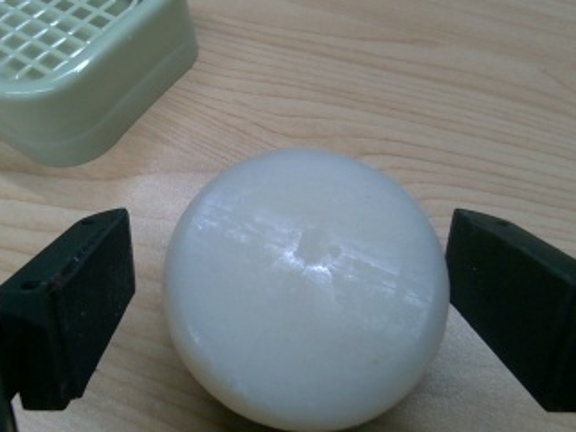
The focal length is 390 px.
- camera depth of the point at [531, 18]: 19 centimeters.
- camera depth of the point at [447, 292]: 9 centimeters.
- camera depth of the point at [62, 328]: 6 centimeters.
